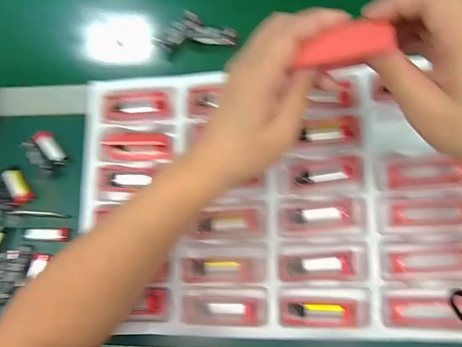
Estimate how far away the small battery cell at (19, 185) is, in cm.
44.2
